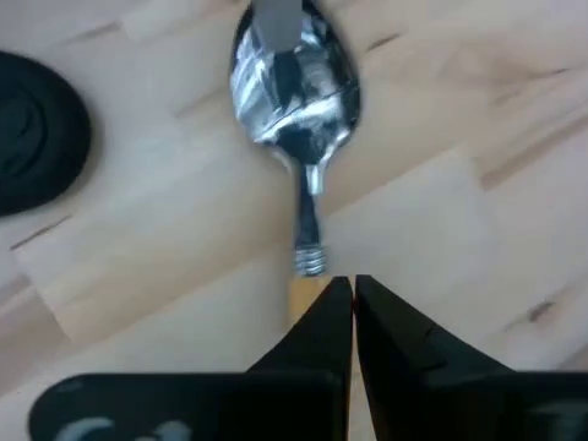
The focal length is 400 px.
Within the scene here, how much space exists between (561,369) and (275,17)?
0.166m

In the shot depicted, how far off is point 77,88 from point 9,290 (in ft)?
0.219

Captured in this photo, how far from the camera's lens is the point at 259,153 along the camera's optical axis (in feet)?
0.442

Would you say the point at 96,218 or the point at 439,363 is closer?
the point at 439,363

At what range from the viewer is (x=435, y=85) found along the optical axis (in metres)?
0.141

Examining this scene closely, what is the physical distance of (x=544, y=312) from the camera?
0.483ft

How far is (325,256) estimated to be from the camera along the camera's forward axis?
13.7cm

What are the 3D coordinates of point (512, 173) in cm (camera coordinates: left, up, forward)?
(-8.3, 1.8, 14.5)

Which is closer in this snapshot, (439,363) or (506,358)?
(439,363)

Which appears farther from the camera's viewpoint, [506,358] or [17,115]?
[506,358]

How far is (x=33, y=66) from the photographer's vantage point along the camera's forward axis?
0.118 m

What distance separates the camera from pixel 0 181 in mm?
117

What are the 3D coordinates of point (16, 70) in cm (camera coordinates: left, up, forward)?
(7.9, 4.3, 11.7)

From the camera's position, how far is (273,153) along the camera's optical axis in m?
0.128

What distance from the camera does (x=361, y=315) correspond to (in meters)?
0.087

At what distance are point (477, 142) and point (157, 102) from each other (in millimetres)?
113

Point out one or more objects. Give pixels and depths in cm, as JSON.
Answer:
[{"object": "spoon", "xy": [292, 85], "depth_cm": 12.4}]

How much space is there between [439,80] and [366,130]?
33 millimetres
